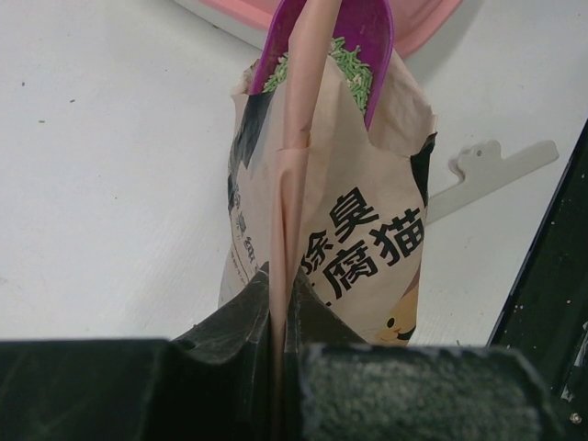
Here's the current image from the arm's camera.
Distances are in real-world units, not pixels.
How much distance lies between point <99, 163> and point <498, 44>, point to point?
approximately 0.433 m

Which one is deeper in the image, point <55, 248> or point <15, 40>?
point <15, 40>

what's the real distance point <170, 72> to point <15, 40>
approximately 0.189 m

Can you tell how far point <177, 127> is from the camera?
approximately 0.412 m

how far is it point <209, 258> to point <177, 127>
approximately 0.143 m

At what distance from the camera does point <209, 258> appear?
approximately 0.375 m

